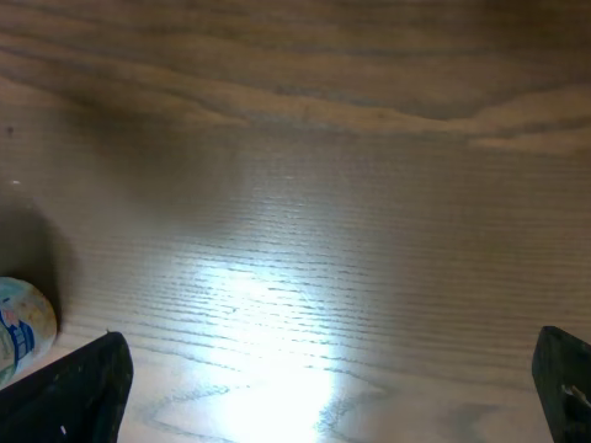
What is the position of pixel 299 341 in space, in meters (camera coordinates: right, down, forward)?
(0.004, 0.085, 0.284)

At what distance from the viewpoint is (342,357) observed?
28.2 cm

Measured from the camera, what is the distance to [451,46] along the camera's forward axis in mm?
230

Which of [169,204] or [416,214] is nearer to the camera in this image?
[416,214]

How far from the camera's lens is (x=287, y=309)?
28.0cm

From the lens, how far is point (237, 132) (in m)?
0.258

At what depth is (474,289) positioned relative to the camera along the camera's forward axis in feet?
0.849

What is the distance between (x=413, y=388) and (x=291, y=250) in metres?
0.133

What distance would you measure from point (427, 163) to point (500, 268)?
0.086 m

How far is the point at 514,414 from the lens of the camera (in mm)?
274

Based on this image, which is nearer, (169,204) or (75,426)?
(75,426)

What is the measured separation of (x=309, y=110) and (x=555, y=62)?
150 millimetres

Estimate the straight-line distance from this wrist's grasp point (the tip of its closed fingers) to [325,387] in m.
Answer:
0.213

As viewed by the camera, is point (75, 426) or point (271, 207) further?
point (271, 207)

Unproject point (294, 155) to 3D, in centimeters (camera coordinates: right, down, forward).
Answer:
(0.0, -4.2, 25.7)

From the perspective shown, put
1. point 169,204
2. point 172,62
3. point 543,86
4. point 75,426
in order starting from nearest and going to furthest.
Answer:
point 75,426
point 543,86
point 172,62
point 169,204

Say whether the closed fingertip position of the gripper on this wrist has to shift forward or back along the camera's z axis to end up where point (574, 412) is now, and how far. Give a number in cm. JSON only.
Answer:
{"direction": "back", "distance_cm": 2.1}

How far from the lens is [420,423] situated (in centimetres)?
28.5

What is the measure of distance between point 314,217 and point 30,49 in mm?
211

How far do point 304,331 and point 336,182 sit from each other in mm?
107

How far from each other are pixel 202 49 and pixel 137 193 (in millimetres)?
103

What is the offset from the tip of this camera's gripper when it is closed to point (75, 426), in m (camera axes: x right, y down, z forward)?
(-0.052, 0.008, -0.009)

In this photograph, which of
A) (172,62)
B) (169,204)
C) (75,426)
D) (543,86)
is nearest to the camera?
(75,426)

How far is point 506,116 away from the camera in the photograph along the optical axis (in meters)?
0.234

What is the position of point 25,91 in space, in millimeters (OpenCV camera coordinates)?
(-176, -85, 272)

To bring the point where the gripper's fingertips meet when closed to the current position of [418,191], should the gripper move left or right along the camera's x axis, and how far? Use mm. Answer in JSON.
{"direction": "right", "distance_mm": 72}

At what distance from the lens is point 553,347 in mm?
81
